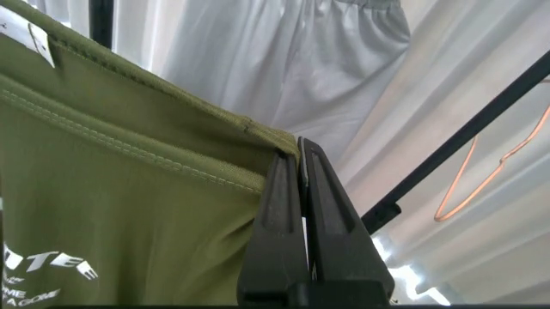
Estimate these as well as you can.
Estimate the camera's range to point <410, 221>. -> 50.2 in
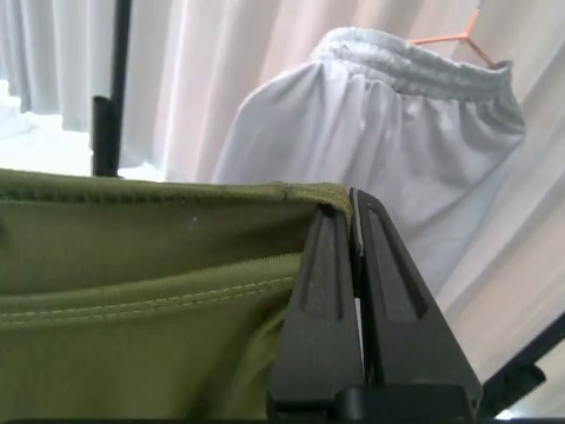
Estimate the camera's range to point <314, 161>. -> 14.5 in
